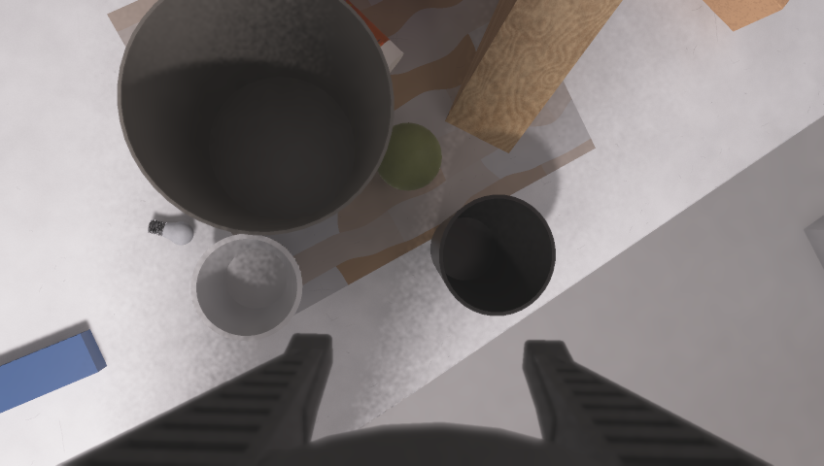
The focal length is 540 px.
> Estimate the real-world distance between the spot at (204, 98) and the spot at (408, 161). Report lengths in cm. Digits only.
16
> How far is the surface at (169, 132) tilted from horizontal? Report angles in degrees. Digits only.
88
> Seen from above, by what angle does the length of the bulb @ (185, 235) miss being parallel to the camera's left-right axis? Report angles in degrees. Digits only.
14
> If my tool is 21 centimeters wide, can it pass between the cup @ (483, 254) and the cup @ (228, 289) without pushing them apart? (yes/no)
no
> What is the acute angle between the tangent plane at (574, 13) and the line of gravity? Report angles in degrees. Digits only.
44
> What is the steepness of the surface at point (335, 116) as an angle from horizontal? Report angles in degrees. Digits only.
0
